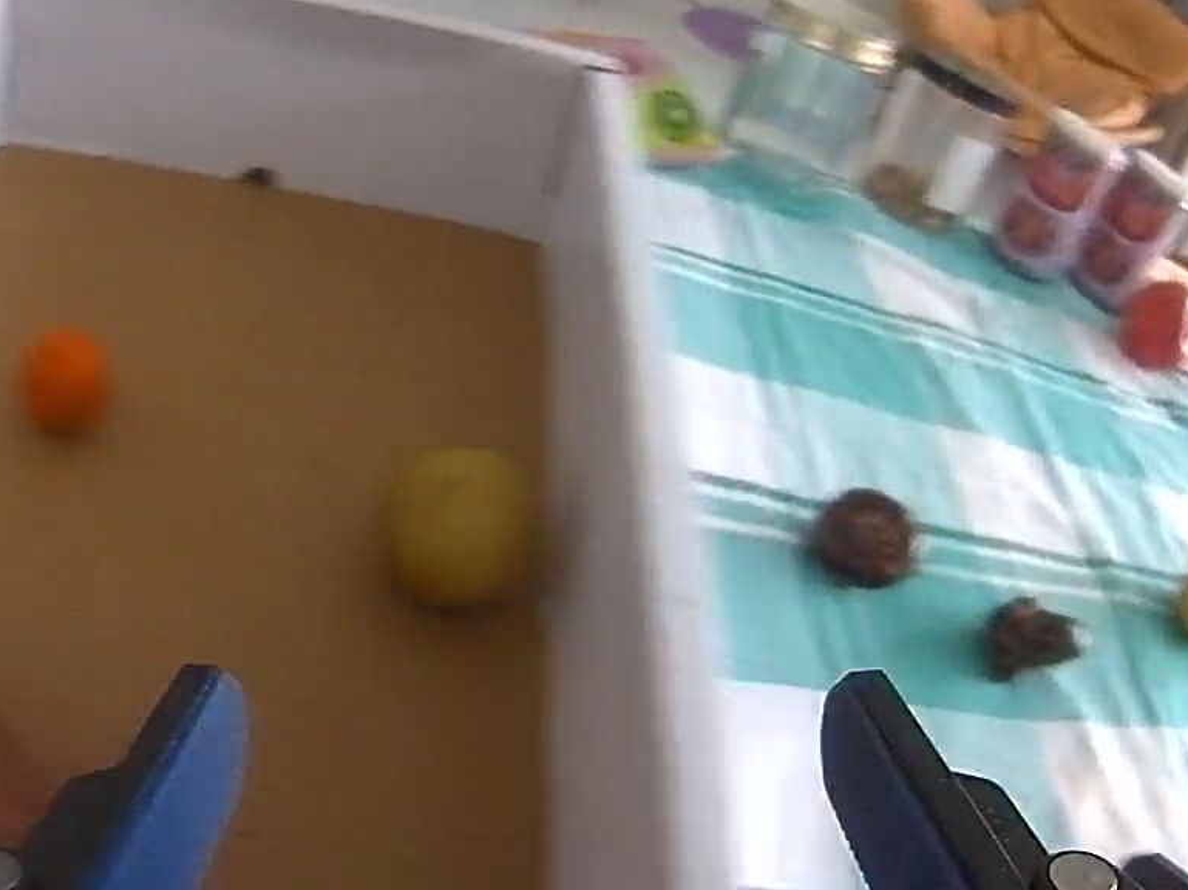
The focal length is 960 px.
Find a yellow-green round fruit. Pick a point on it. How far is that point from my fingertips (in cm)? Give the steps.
Where the fingertips would meet: pixel (526, 679), depth ≈ 13.1 cm
Yellow-green round fruit: pixel (458, 512), depth ≈ 26.6 cm
Forward = object depth - fingertip depth = 26.6 - 13.1 = 13.5 cm
Right of the fingertips ≈ -1.9 cm
Down from the fingertips ≈ -1.2 cm
Total distance = √(forward² + right² + down²) = √(13.5² + (-1.9)² + (-1.2)²) = 13.7 cm
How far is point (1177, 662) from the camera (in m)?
0.37
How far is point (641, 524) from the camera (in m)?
0.21
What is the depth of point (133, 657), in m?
0.25
